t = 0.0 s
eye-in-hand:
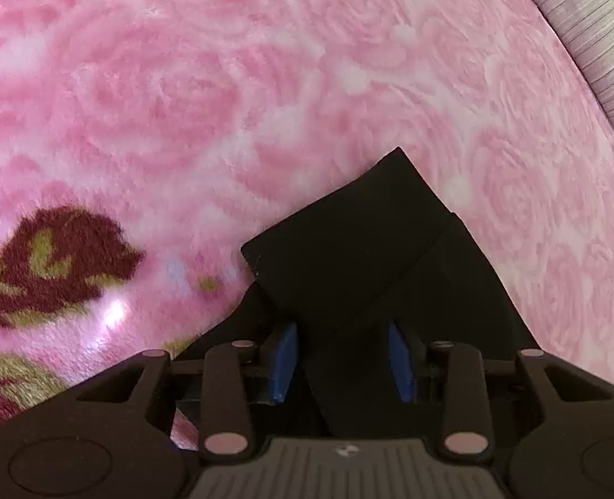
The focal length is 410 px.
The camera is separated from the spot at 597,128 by 48 centimeters.
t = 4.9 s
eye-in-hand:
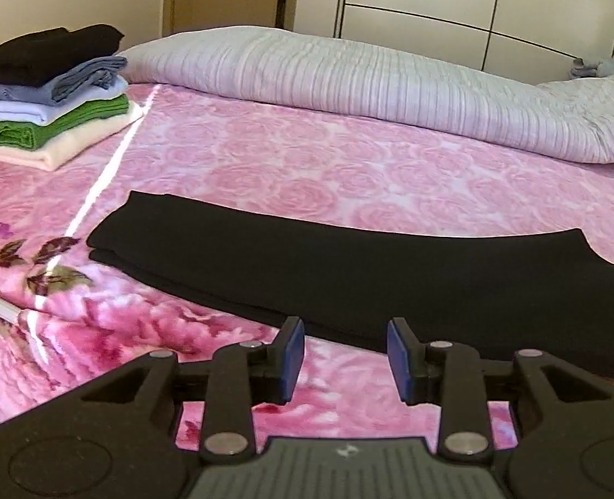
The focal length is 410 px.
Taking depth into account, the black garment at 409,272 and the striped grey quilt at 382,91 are 63 centimeters apart.
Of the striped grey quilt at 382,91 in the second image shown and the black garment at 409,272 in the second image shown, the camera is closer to the black garment.
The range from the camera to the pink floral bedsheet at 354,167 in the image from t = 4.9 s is 72 centimeters.
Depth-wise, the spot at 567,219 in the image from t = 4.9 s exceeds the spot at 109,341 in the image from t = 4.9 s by 32 centimeters.
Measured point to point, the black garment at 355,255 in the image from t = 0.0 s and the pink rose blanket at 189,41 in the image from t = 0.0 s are 13 centimeters apart.
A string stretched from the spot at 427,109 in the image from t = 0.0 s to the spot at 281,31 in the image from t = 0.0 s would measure 12 centimeters.
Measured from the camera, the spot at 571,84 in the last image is 120 centimeters away.
